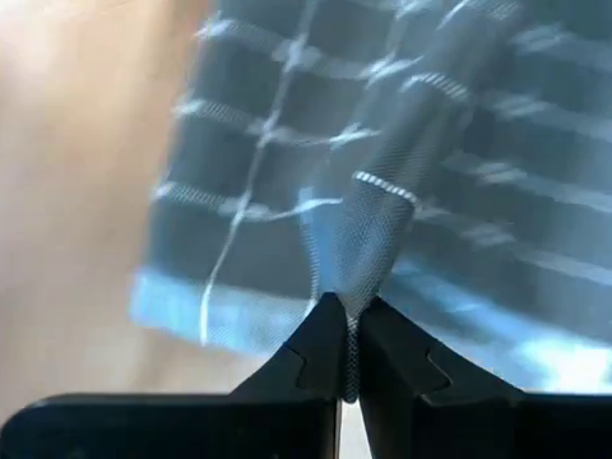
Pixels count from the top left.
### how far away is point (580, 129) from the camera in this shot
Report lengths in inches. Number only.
7.0

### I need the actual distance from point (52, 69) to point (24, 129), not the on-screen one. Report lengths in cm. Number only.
3.0

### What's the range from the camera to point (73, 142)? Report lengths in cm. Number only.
18.5

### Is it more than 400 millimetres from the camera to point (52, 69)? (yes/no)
no

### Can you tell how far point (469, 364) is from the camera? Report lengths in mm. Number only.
65

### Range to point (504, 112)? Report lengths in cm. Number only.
17.4

